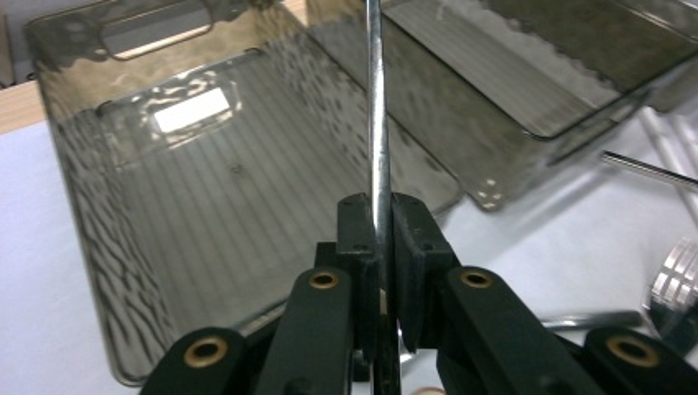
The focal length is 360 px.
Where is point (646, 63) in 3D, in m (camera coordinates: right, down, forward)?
(0.208, -0.094, 0.248)

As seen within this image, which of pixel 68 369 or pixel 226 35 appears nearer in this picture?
pixel 68 369

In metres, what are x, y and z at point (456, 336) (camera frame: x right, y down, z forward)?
(0.020, 0.026, 0.066)

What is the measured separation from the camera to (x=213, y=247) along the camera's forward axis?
226 millimetres

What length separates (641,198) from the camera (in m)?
0.25

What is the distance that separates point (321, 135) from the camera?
0.28 meters

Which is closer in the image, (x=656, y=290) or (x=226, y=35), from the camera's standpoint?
(x=656, y=290)

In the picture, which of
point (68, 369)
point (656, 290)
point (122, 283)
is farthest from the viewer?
point (656, 290)

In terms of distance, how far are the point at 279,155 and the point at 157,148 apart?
0.09 meters

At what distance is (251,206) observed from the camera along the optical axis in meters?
0.24

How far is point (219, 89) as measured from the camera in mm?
307

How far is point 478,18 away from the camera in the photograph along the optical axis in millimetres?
354

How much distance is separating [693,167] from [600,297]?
146mm

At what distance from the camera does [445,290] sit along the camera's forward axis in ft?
0.23

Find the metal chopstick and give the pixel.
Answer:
(377,124)

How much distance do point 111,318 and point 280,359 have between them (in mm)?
112

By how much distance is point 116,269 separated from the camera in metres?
0.16

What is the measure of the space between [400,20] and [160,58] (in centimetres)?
23.2
